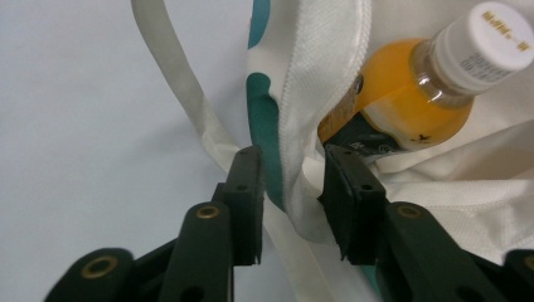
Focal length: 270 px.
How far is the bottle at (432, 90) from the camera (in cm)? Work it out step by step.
True span ≈ 5.5 cm
Edge pixels: (389, 44), (464, 124)
Span in the image = √((464 - 389)² + (124 - 44)²) = 110 px
Depth = focal length · true span / span in the image = 270 · 5.5 / 110 = 13.5 cm
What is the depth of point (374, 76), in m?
0.14
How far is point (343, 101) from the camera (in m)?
0.17
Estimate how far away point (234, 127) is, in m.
0.24
